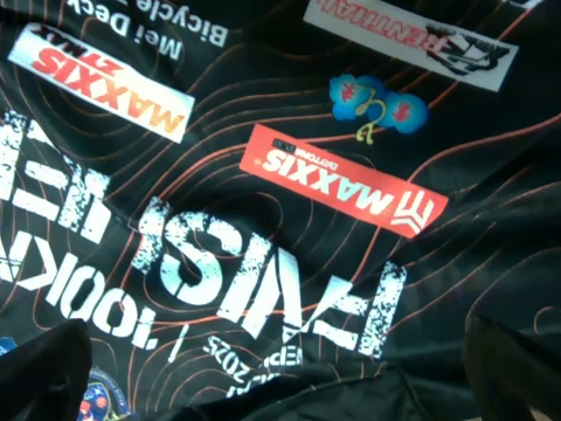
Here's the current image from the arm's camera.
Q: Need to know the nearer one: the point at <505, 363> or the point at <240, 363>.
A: From the camera's viewpoint, the closer of the point at <505, 363> and the point at <240, 363> is the point at <505, 363>.
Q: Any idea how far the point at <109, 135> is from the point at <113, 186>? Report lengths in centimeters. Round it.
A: distance from the point at <109, 135> to the point at <113, 186> is roughly 3 cm
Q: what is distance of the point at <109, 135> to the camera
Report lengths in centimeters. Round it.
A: The camera is separated from the point at <109, 135> by 20 cm.
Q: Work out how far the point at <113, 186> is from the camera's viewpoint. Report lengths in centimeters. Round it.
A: In camera coordinates, the point at <113, 186> has a depth of 20 cm.
